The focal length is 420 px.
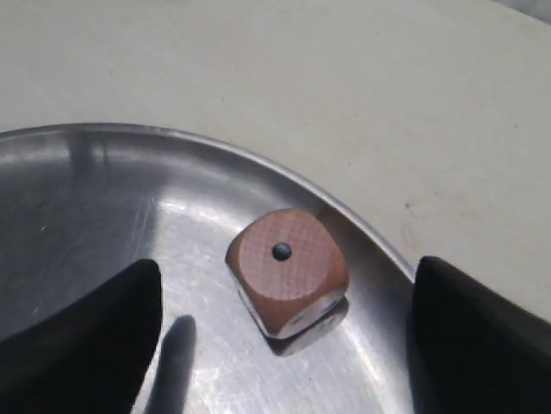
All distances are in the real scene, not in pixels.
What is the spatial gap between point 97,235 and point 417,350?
10.7 centimetres

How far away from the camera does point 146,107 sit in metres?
0.194

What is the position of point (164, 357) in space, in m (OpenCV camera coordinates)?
(-0.028, 0.042, 0.107)

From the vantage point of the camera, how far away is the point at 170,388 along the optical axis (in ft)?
0.397

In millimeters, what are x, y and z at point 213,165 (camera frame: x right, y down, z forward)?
(-23, -9, 158)

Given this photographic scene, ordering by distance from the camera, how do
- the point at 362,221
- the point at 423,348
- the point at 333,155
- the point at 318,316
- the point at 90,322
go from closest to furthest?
the point at 90,322, the point at 423,348, the point at 318,316, the point at 362,221, the point at 333,155

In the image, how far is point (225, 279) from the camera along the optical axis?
0.141 meters

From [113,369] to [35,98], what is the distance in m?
0.158

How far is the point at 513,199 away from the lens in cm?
17.0

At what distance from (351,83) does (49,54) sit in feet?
0.491

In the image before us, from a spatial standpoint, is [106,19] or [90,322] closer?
[90,322]

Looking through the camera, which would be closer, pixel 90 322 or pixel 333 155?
pixel 90 322

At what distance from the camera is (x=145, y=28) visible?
225mm

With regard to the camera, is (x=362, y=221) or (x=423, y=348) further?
(x=362, y=221)

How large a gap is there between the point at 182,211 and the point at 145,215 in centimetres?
1.3

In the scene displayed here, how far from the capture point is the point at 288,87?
0.203m

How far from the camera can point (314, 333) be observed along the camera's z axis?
0.132 metres

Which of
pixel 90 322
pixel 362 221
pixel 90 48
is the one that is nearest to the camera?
pixel 90 322

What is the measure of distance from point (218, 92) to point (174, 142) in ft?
0.170

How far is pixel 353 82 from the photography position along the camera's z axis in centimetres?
20.6

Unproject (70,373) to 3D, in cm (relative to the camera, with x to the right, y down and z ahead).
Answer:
(-3.2, 2.8, 6.6)

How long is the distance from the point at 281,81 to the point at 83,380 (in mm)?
163

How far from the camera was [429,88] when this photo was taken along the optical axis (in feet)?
0.669
